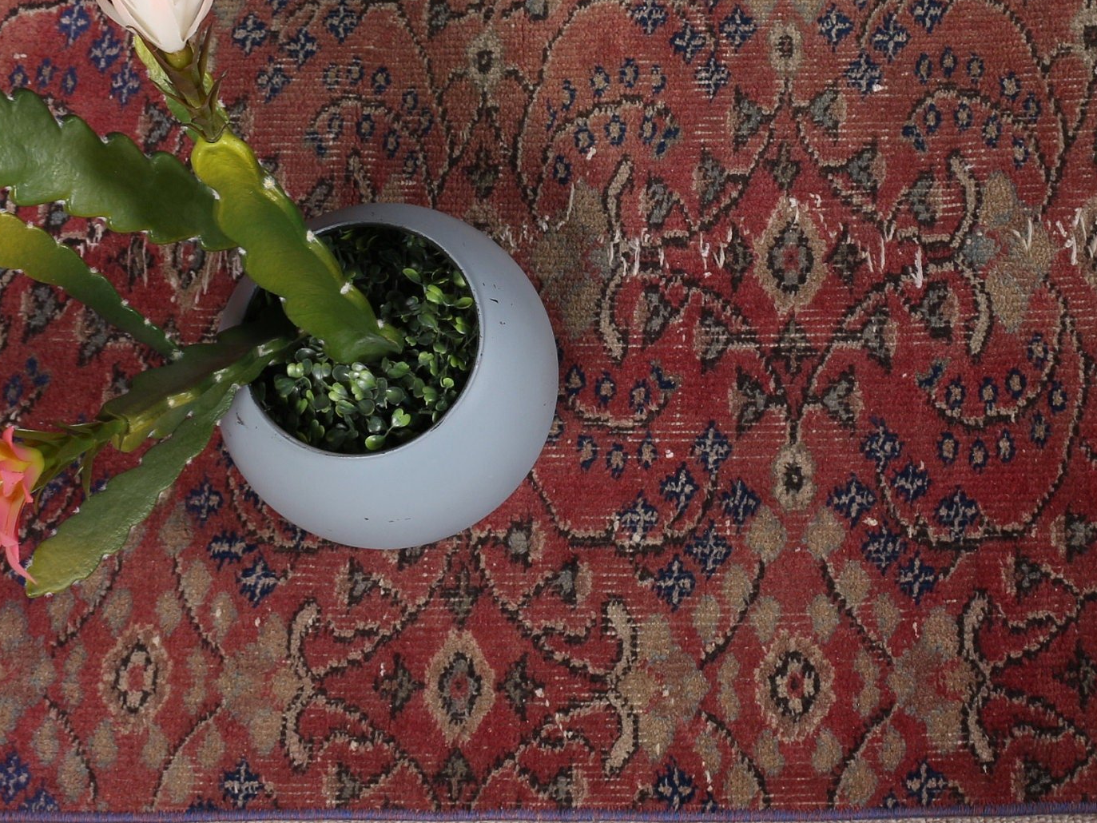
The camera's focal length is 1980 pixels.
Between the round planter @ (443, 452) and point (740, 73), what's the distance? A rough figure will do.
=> 36 centimetres
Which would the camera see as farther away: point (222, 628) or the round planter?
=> point (222, 628)
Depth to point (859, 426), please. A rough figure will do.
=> 116 centimetres
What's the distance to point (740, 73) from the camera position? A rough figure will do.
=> 122 centimetres
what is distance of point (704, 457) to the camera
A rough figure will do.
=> 115 centimetres
